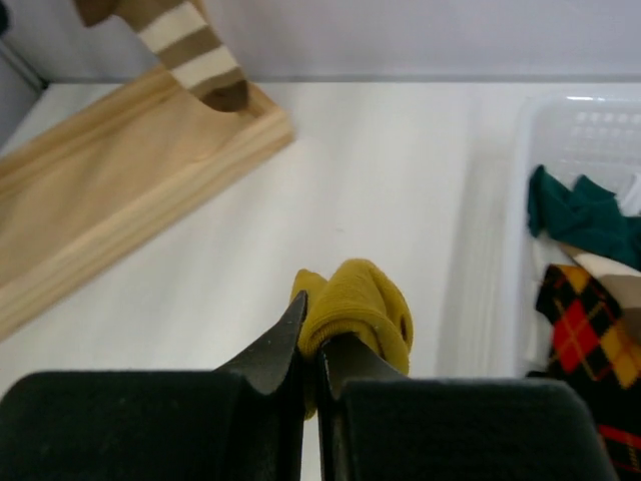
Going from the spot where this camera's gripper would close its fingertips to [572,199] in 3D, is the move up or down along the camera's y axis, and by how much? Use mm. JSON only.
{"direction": "up", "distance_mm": 60}

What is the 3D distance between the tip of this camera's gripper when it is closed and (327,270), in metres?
0.265

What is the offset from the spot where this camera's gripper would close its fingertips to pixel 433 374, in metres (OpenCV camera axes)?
(0.102, 0.094, 0.193)

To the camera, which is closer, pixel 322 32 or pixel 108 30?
pixel 322 32

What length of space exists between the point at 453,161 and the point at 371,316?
38.9cm

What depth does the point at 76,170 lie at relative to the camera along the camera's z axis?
0.560 m

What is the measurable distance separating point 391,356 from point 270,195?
0.387 m

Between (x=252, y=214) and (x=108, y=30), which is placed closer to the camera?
(x=252, y=214)

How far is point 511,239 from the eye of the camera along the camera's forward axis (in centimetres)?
28.2

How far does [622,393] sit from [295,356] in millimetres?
312

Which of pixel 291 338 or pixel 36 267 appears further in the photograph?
pixel 36 267

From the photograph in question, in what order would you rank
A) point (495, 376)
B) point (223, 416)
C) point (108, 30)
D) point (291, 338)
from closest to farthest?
point (223, 416), point (291, 338), point (495, 376), point (108, 30)

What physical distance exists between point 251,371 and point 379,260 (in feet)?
1.116

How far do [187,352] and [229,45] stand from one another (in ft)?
1.474

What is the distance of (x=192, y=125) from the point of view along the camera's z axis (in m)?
0.562

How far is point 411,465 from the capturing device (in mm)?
30

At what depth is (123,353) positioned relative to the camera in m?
0.408

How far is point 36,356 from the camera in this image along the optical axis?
1.397ft

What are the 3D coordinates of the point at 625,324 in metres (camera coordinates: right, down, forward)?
(0.230, 0.061, 0.293)

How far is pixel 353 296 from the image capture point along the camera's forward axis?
11.6 centimetres

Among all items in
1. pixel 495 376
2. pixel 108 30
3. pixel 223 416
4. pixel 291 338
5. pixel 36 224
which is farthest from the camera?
pixel 108 30

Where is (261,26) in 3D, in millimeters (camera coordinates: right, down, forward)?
(-82, -305, 547)

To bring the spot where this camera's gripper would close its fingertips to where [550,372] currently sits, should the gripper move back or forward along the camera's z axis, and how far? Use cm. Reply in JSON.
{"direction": "forward", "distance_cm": 15.1}

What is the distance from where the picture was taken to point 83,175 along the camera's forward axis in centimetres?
55.3

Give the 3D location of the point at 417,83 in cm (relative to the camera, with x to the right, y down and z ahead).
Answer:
(13.1, -21.7, 53.0)

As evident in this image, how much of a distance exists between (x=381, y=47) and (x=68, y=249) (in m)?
0.465

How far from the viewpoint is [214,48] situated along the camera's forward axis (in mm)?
385
